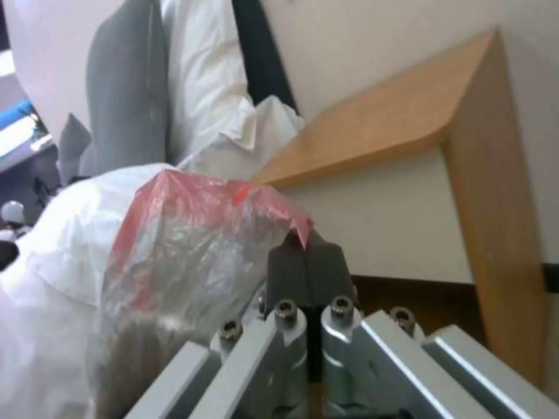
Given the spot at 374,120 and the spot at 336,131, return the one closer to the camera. the spot at 374,120
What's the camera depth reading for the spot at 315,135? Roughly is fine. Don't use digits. five hundred eighty-nine millimetres
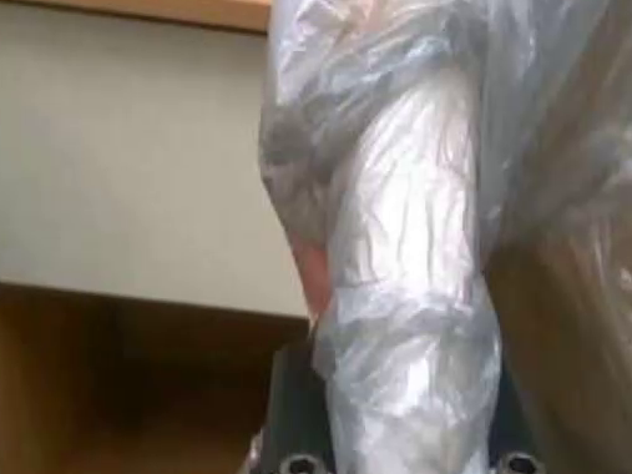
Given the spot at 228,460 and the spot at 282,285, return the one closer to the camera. the spot at 282,285
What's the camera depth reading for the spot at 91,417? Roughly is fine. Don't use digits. six hundred seventy-one millimetres
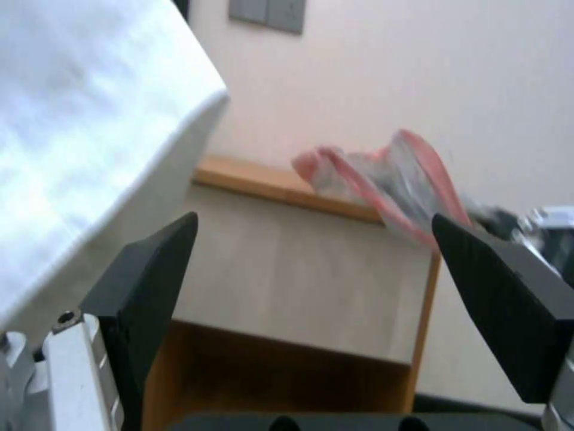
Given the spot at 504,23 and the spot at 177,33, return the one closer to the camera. the spot at 177,33
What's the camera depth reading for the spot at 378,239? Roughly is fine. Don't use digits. three hundred eighty-seven millimetres
